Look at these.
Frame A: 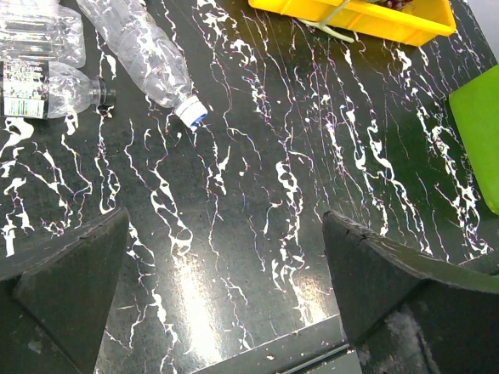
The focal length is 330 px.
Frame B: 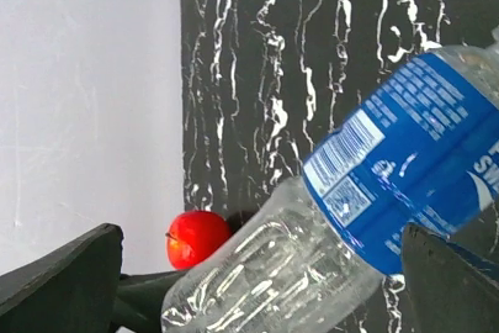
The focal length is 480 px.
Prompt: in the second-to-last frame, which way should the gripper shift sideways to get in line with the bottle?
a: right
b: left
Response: b

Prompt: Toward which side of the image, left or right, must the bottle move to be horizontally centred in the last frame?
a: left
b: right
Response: a

